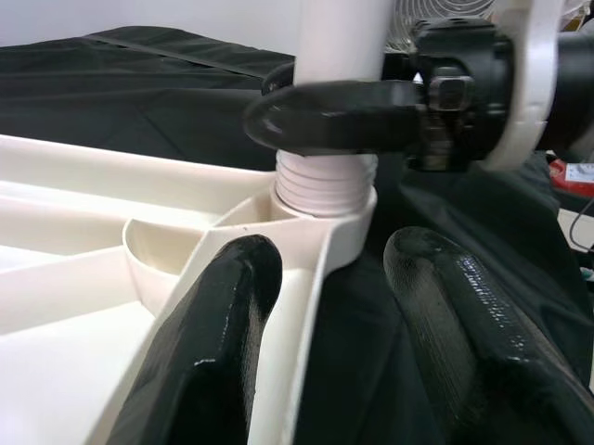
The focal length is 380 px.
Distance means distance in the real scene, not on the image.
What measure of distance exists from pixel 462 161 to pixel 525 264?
11.4 cm

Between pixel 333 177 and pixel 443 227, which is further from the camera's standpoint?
pixel 443 227

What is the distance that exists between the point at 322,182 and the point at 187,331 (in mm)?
123

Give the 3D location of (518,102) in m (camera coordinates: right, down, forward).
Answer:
(0.075, -0.042, 0.129)

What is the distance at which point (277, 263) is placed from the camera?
93 millimetres

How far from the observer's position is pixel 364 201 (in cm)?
18.9

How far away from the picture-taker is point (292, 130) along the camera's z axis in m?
0.139

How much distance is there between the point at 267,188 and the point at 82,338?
11.1 centimetres

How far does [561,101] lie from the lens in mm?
131

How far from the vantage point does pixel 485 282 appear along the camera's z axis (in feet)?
0.224

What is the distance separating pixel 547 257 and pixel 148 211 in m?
0.243

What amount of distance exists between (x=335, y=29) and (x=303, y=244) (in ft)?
0.308

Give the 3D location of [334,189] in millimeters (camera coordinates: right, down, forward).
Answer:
(16, -16, 177)

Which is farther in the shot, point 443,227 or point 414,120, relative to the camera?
point 443,227

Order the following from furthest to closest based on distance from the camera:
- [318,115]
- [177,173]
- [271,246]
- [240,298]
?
[177,173] → [318,115] → [271,246] → [240,298]

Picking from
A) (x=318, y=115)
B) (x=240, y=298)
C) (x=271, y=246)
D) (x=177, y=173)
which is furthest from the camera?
(x=177, y=173)

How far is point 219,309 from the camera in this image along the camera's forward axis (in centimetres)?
6.4

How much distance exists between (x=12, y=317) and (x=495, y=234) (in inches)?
10.46

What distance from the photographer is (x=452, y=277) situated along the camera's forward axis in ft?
0.227

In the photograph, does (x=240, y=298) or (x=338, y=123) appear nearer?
(x=240, y=298)

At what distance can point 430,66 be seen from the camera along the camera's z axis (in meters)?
0.130

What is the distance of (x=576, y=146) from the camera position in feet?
0.471

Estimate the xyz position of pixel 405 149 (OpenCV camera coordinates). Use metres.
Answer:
(0.040, -0.028, 0.145)
